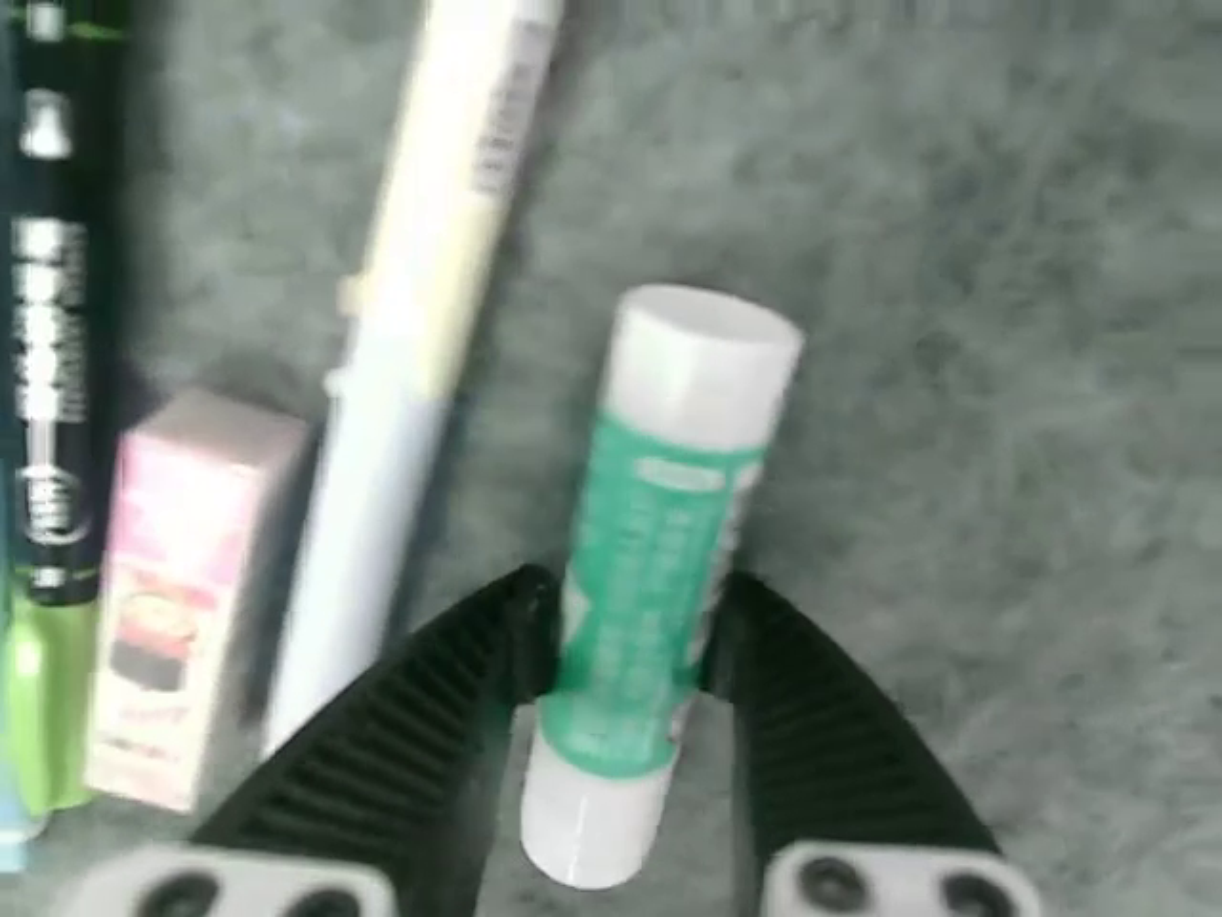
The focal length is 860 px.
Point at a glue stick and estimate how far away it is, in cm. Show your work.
Pixel: (669, 497)
Edges: (567, 566), (715, 610)
Apparent size = sqrt((715 - 567)**2 + (610 - 566)**2) = 154 px
Actual size ~ 1.9 cm
Depth = focal length * actual size / apparent size = 860 * 1.9 / 154 = 10.6 cm
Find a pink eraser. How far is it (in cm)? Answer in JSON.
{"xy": [180, 574], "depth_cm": 10.6}
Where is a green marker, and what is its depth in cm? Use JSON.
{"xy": [58, 342], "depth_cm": 10.1}
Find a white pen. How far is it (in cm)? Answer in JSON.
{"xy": [449, 247], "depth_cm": 9.0}
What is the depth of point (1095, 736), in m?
0.126
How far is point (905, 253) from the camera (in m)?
0.097
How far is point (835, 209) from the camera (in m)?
0.096
